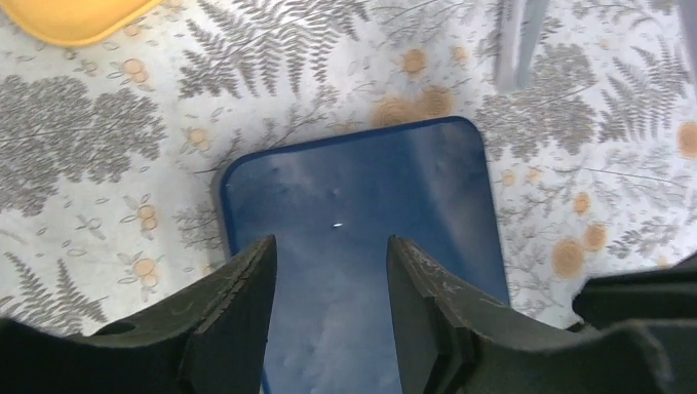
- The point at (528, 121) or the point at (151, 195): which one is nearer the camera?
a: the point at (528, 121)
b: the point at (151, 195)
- b
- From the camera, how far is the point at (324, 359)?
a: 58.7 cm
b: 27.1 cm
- b
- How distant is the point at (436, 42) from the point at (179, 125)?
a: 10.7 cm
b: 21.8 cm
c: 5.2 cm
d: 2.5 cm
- b
